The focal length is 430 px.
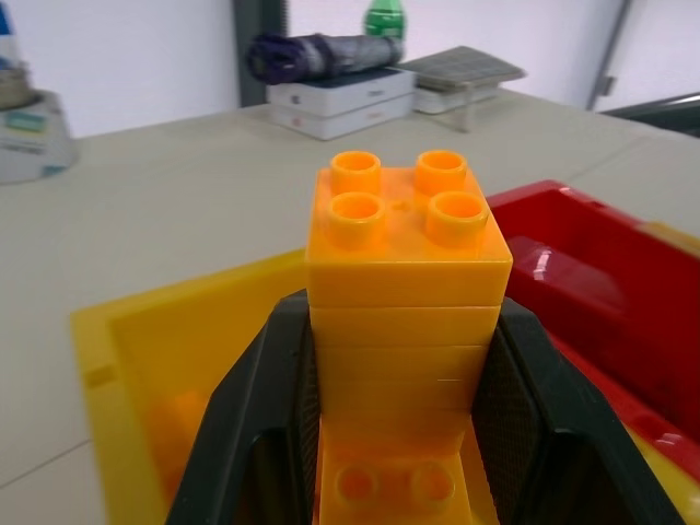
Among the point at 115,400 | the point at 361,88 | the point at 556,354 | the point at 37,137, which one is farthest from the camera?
the point at 361,88

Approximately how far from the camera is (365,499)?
3.34 inches

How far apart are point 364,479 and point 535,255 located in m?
0.156

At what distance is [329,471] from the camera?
8.8 centimetres

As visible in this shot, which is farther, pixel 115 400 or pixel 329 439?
pixel 115 400

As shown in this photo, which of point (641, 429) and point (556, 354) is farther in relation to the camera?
point (641, 429)

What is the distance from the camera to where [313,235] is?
0.231 ft

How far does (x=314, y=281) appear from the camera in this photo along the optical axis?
0.068 metres

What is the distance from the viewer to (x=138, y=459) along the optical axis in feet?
0.337

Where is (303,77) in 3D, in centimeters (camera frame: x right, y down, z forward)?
(-5.5, -21.3, 48.9)

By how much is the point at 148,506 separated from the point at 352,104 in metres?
0.488

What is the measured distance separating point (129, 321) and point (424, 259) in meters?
0.119

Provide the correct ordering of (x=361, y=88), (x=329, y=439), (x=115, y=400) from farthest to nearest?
1. (x=361, y=88)
2. (x=115, y=400)
3. (x=329, y=439)

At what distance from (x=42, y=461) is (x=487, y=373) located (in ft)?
0.634

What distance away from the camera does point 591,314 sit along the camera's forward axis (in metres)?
0.177

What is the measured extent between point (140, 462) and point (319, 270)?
0.074 metres

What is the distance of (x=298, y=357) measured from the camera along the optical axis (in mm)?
66

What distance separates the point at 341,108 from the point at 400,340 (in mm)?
470

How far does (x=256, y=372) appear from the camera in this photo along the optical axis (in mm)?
64

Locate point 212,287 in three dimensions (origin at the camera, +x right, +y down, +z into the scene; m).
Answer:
(-0.051, 0.008, 0.157)

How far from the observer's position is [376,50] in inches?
22.22

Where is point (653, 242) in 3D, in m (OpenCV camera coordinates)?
(0.144, -0.011, 0.206)
